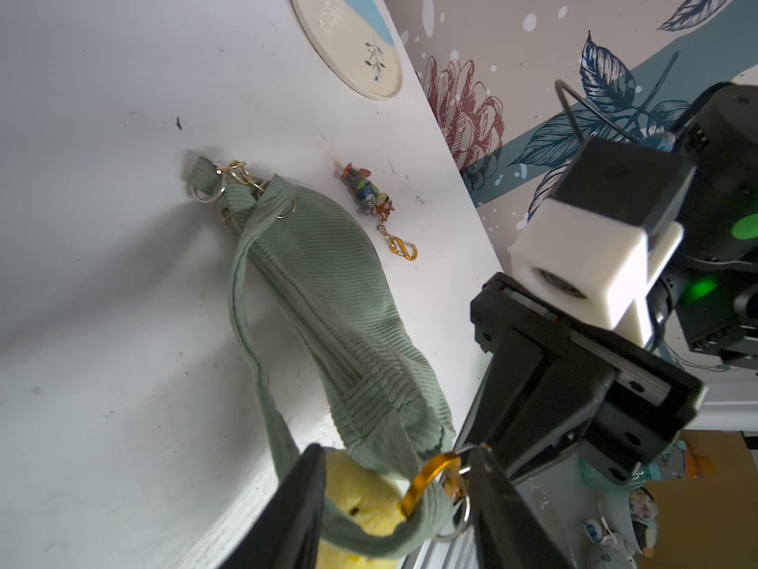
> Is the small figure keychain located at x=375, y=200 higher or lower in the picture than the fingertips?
higher
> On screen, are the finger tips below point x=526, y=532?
no
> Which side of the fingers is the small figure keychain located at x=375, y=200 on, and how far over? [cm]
left by 3.0 cm
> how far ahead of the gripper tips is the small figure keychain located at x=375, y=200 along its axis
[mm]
336 mm
